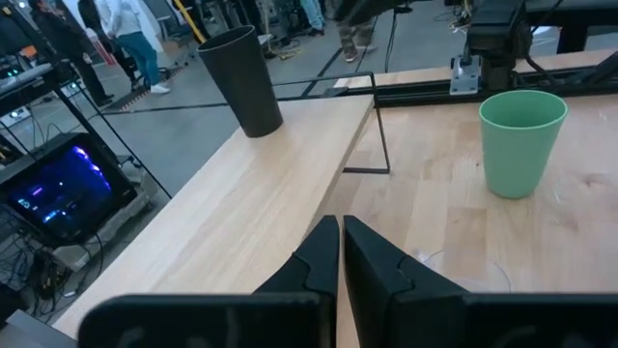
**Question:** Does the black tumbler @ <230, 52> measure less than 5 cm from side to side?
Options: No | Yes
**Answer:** No

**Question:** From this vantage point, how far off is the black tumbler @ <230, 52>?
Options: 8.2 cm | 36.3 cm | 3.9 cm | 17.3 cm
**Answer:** 36.3 cm

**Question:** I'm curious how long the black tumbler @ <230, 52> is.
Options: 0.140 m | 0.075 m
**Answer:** 0.140 m

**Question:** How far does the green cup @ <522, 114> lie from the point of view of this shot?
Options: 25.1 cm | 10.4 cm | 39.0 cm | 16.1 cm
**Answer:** 39.0 cm

